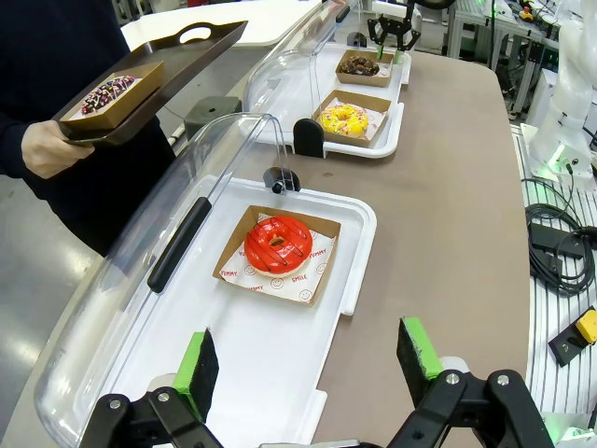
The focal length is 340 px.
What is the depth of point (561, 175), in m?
0.690
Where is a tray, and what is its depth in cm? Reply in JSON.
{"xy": [272, 340], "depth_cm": 40.4}
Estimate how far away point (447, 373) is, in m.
0.092
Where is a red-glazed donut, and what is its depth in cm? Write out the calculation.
Location: (278, 245)
Opposite edges: (255, 268), (301, 222)
Apparent span = √((301 − 255)² + (268 − 222)²) = 65 px
True span ≈ 9.2 cm
Distance from the camera = focal length × true span ÷ apparent span = 340 × 9.2 ÷ 65 = 48.1 cm
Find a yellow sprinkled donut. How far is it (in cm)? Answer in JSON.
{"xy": [347, 120], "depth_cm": 61.2}
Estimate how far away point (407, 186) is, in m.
0.545
